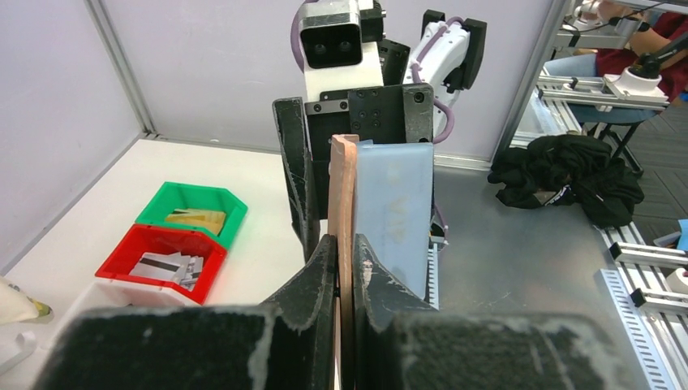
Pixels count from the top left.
Tell me the distance from the viewpoint to the spot at 440,62. Report lengths in cm. -> 46.9
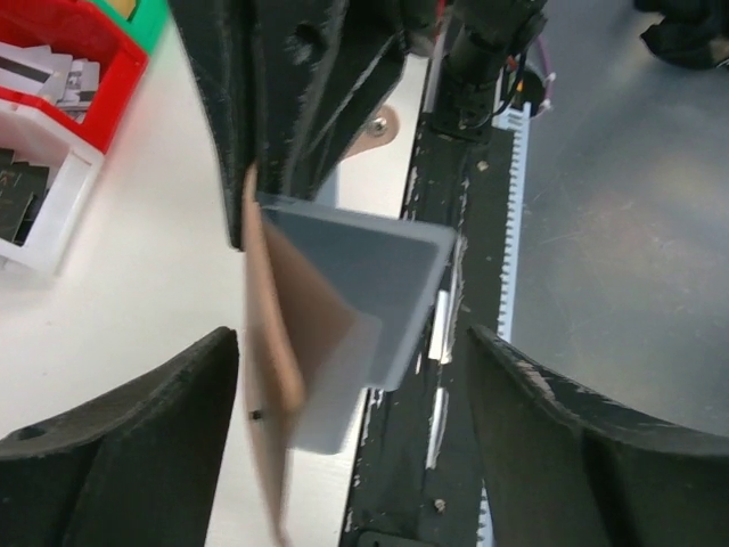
Tell me the distance from the viewpoint to the spot at 65,292. Report lengths in cm. -> 42.2
